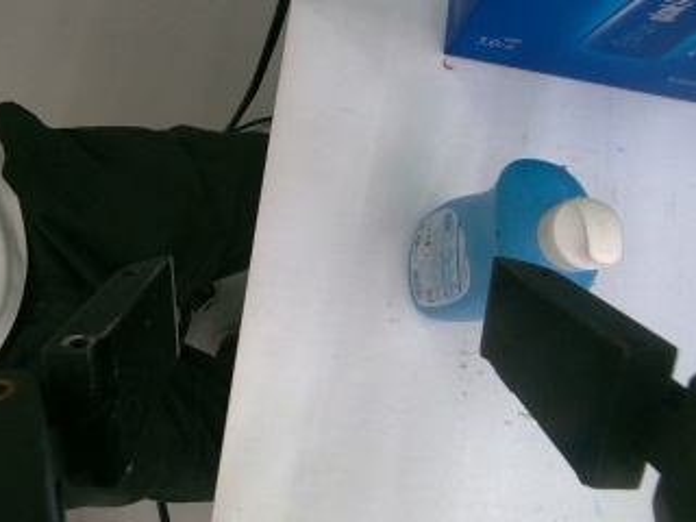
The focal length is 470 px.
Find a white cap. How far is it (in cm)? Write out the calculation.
Position in the image: (579, 231)
Edges: (579, 199), (579, 268)
Size in pixels = 268 - 199 = 69 px
Actual size ≈ 3.1 cm
Distance from the camera = focal length × actual size / size in pixels = 470 × 3.1 / 69 = 21.1 cm
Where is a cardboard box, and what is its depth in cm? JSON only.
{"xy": [662, 48], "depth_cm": 36.7}
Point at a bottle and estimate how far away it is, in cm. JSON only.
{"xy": [536, 222], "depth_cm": 22.4}
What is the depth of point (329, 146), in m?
0.405
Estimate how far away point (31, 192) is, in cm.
46.1
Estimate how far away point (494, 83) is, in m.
0.420
